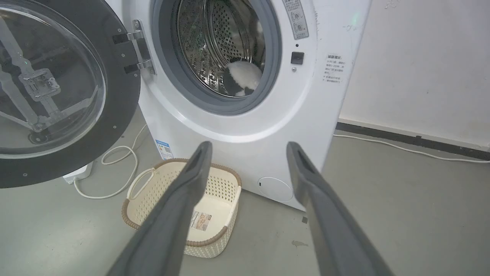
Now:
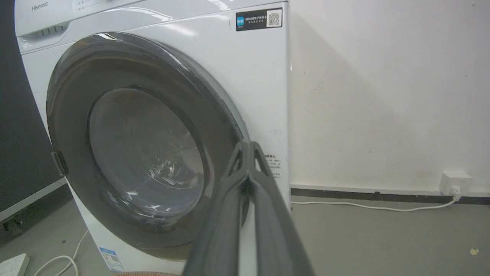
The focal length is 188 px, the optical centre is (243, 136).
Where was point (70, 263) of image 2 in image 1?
[130, 152]
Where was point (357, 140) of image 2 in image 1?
[417, 77]
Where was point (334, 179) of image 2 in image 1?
[376, 117]
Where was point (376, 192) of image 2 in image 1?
[418, 136]
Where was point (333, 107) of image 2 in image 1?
[401, 33]
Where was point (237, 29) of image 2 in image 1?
out of view
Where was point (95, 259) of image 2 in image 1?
[149, 151]
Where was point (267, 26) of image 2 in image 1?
out of view
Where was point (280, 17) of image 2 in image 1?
out of view
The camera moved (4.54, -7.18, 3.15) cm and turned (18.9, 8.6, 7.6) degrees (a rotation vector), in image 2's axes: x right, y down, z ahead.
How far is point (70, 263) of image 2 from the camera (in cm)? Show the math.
Same point in image 1: (130, 152)
Lens distortion: too large to triangulate
Estimated depth ≈ 69.1 cm
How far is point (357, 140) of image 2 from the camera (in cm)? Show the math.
Same point in image 1: (417, 77)
Lens distortion: too large to triangulate
Estimated depth ≈ 79.6 cm
